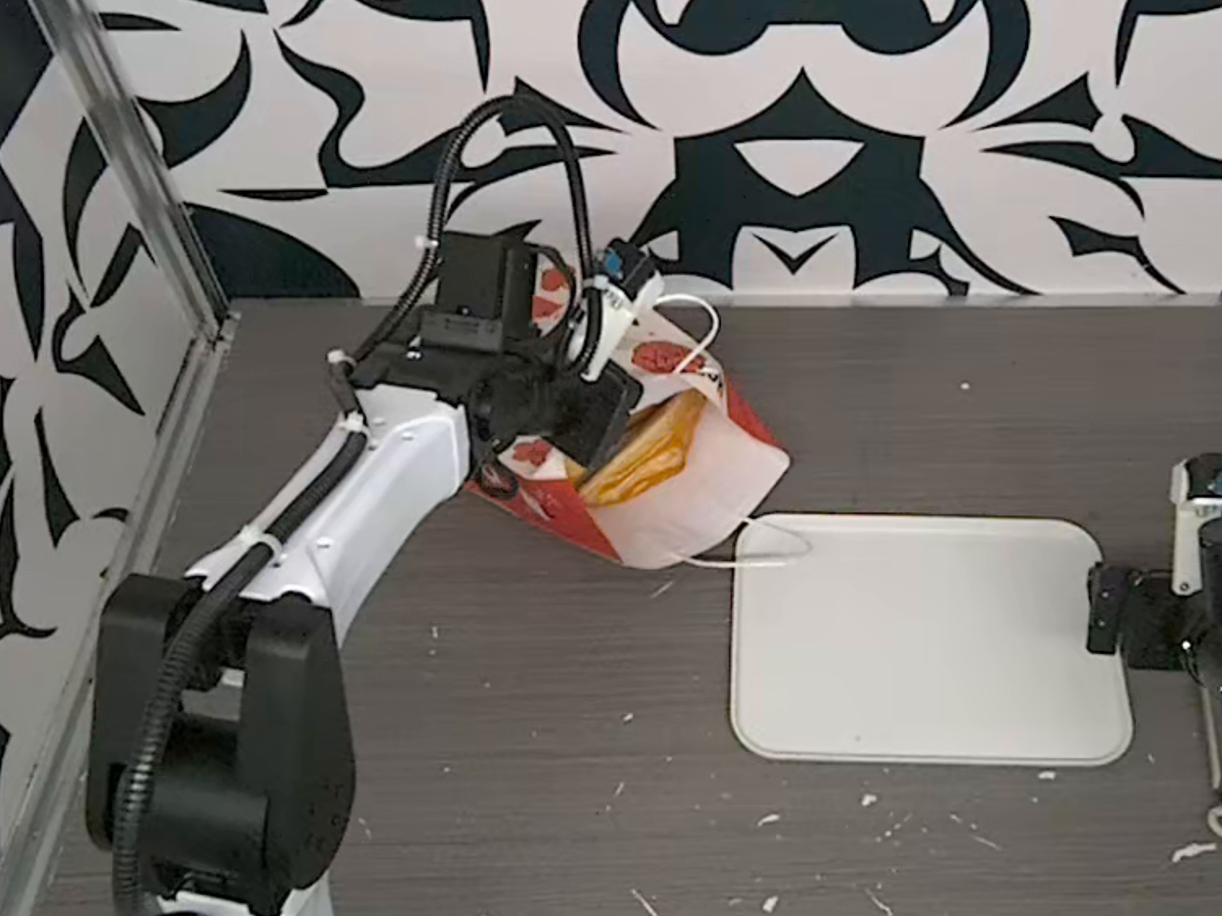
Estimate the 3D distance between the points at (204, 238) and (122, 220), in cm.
8.1
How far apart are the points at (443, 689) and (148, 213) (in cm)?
55.1
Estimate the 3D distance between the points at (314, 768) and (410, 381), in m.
0.235
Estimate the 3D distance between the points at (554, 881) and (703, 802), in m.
0.120
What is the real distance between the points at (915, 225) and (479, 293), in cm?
58.9
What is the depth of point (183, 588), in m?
0.516
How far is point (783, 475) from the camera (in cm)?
106.5
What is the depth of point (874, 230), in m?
1.218
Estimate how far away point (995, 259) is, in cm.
125.3
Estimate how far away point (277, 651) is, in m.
0.491
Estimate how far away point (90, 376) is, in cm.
108.2
